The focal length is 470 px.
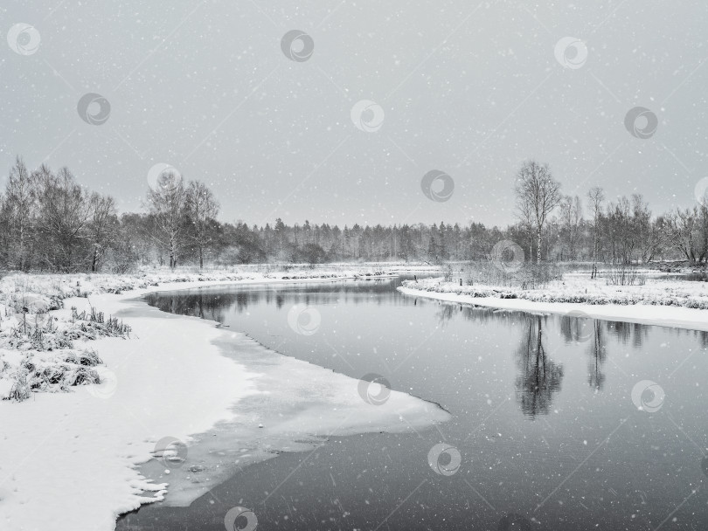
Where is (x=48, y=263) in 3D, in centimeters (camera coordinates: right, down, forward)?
(-2773, -20, 4272)

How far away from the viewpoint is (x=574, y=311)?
24.1 meters

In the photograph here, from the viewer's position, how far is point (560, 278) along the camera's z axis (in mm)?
37875

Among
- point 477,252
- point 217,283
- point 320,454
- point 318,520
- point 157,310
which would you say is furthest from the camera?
point 477,252

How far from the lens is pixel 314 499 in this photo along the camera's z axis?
5293mm

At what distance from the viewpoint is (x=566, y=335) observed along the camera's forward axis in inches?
655

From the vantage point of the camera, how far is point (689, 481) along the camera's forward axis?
18.4ft

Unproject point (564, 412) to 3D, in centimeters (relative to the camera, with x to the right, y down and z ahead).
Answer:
(365, 256, 818)

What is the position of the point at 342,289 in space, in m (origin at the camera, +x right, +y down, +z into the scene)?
(-1.07, 2.17, 42.53)

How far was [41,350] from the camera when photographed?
11.1 m

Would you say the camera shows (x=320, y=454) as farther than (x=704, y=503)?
Yes

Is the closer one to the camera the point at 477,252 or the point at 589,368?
the point at 589,368

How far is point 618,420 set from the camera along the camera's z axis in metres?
7.77

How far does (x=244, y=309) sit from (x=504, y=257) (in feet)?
137

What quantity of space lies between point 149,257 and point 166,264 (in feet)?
22.4

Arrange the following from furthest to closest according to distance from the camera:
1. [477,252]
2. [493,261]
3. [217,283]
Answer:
1. [477,252]
2. [217,283]
3. [493,261]

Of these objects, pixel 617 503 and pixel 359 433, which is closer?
pixel 617 503

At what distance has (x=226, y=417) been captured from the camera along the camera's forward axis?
26.4 ft

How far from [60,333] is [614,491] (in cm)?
1323

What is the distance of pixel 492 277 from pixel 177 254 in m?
41.5

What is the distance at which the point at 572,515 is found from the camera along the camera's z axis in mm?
4887

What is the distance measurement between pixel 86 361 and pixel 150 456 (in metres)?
5.39

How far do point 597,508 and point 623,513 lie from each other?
0.24 meters
